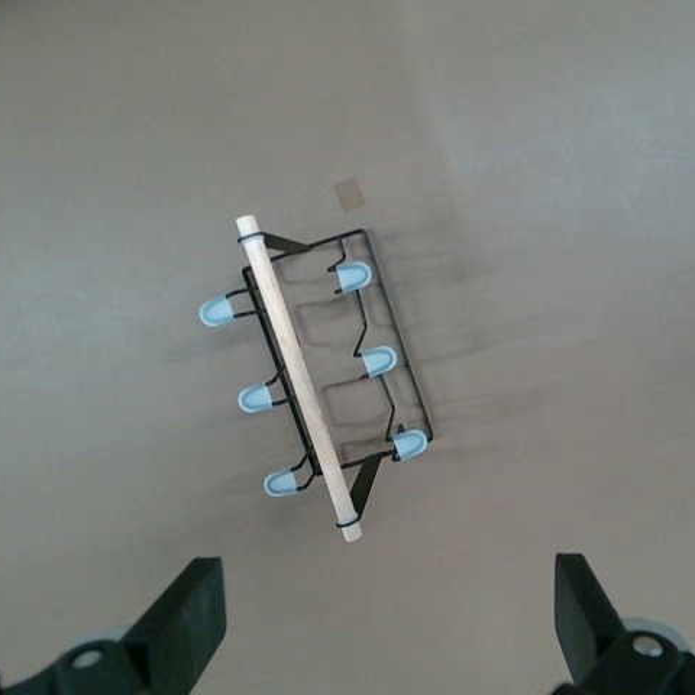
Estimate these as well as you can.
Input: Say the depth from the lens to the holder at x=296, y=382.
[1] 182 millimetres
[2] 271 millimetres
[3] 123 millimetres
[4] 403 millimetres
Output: [4] 403 millimetres
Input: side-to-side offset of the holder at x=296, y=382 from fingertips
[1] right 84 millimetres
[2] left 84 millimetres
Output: [2] left 84 millimetres
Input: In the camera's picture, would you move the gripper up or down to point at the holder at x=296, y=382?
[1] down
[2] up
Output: [2] up
